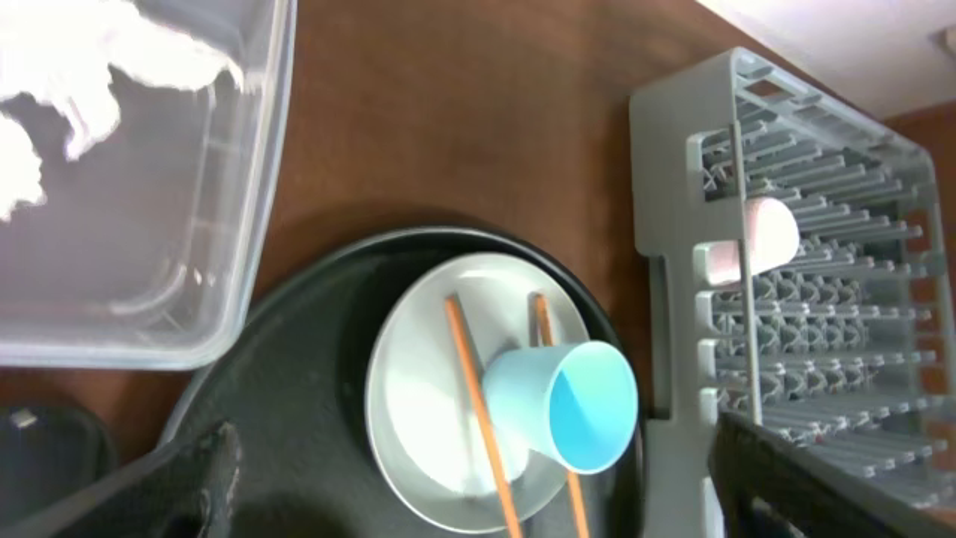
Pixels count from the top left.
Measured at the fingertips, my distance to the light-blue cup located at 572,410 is 0.249 m.
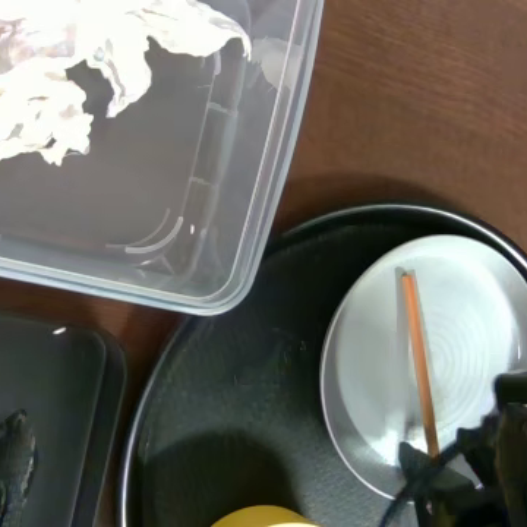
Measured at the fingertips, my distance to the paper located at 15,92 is 0.214 m.
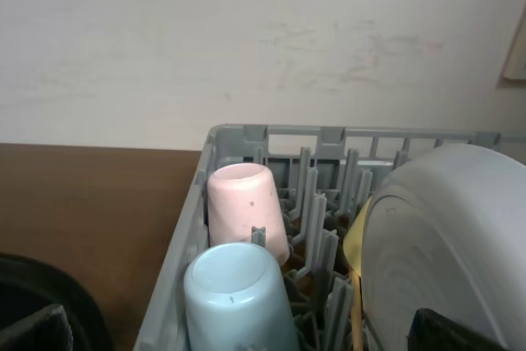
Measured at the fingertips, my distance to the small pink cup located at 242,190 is 0.200 m.
